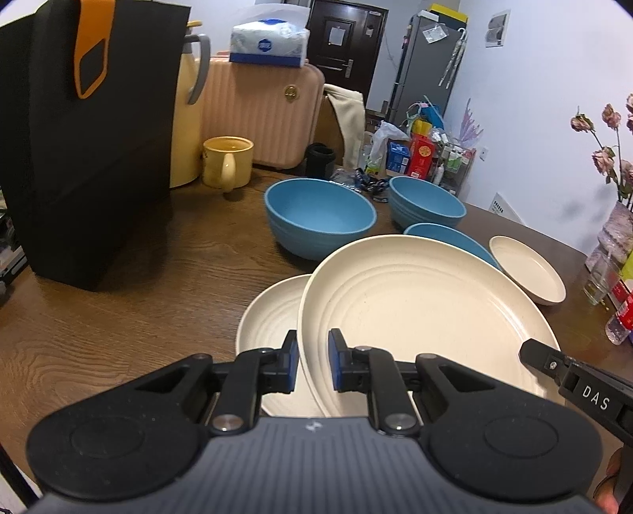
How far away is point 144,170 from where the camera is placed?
1.177 ft

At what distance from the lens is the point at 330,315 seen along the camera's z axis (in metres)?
0.177

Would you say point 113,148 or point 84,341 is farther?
point 113,148

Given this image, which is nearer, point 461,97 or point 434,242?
point 434,242

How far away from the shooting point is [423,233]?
40.0 centimetres

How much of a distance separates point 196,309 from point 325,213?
24.1 centimetres

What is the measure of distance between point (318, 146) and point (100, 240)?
18.87 inches

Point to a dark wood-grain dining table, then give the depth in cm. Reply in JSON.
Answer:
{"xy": [138, 276], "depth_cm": 32.0}

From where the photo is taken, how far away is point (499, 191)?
1.469m

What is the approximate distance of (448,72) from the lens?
2.366 m

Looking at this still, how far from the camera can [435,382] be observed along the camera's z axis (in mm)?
77

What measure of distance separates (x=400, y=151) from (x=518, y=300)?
6.502 ft

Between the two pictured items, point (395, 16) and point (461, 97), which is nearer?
point (461, 97)

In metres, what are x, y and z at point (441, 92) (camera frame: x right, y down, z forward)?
(1.313, -1.793, 2.526)

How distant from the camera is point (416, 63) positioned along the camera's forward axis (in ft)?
7.839

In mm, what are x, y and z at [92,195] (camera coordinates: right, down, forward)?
(-248, -75, 252)

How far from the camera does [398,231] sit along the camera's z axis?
20.21 inches

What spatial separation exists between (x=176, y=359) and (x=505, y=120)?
2.059 metres
